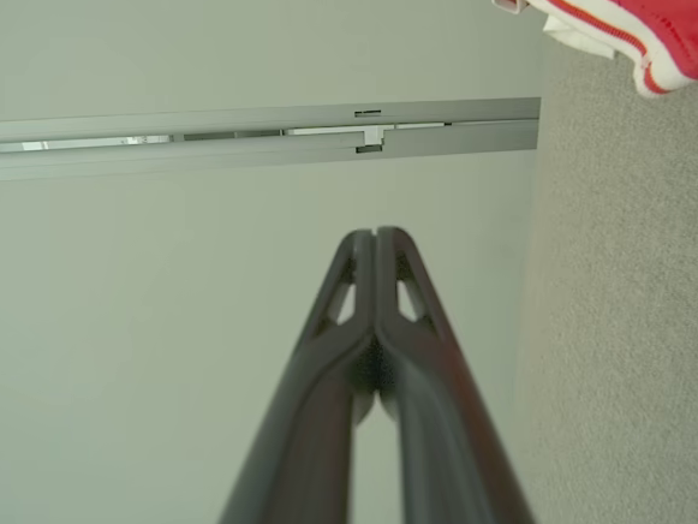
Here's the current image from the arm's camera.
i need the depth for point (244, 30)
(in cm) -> It's roughly 42.0 cm from the lens.
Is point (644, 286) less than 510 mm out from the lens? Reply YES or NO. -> YES.
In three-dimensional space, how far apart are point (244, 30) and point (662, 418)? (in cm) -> ~35.5 cm
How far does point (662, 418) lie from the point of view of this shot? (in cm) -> It's roughly 22.9 cm from the lens.
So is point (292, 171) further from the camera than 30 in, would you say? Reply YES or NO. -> NO.
